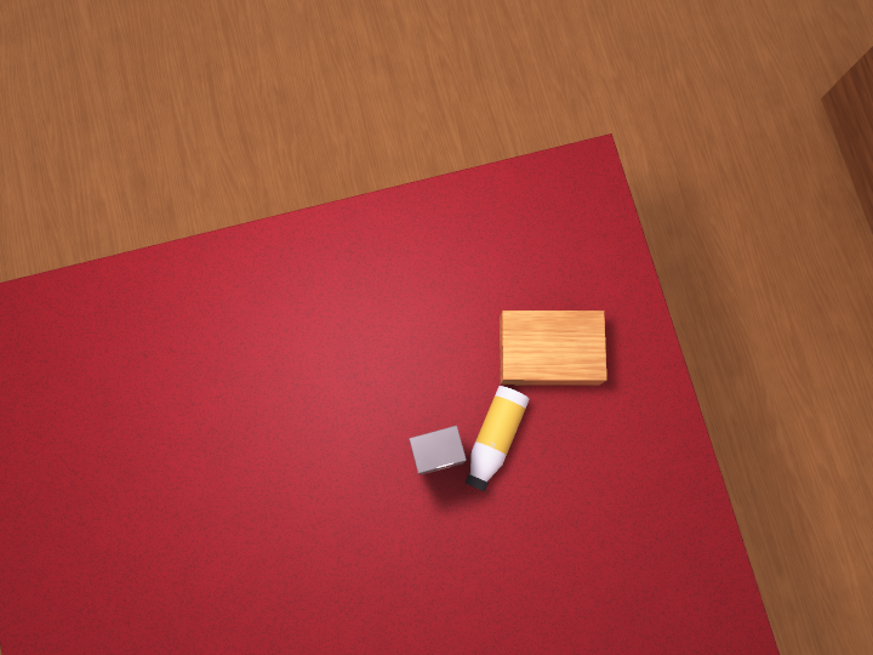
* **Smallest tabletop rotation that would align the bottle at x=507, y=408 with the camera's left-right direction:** 67°
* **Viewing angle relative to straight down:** 11°
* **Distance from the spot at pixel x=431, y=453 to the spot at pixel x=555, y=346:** 240mm
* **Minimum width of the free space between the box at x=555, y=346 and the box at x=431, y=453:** 94mm
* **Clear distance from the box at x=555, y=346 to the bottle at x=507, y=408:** 6mm
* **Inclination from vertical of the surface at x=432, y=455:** 90°
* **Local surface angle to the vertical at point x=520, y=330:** 90°
